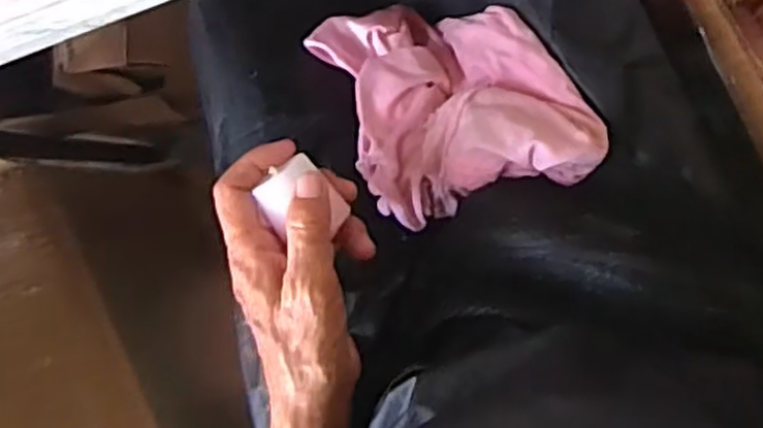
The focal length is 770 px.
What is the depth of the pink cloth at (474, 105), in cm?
46.9
